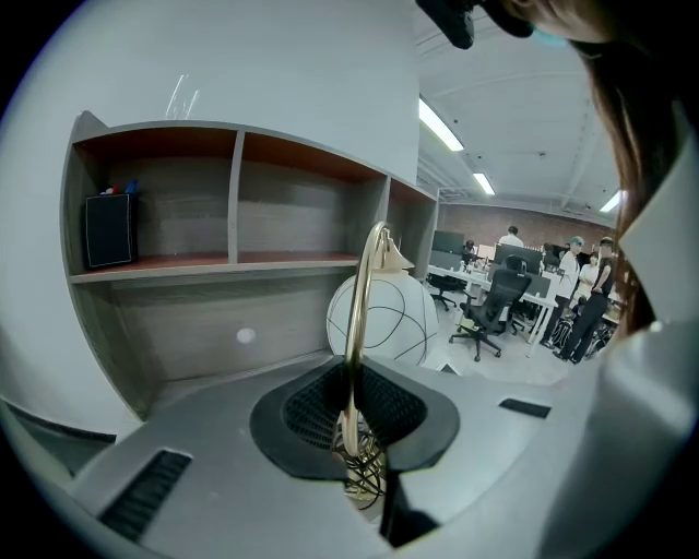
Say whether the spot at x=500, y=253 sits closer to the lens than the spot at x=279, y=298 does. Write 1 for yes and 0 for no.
0

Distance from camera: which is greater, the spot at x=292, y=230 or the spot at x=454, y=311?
the spot at x=454, y=311

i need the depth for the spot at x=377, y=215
357 mm

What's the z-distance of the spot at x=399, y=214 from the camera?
538 mm

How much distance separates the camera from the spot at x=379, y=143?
427 mm

